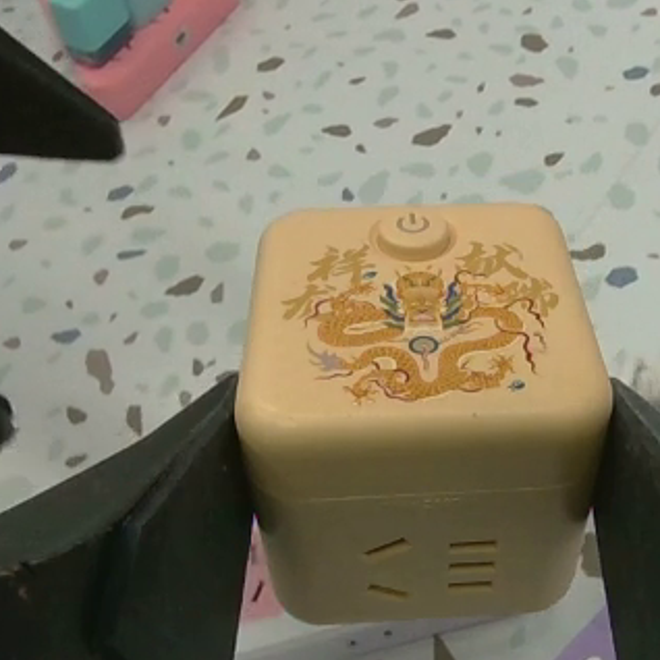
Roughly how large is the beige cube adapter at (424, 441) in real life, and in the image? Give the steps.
Physical size ≈ 7.4 cm
Edge pixels: (414, 209), (432, 617)
Size in the image = √((432 - 414)² + (617 - 209)²) = 408 px
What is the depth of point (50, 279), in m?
0.45
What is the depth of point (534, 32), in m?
0.52
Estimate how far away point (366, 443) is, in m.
0.12
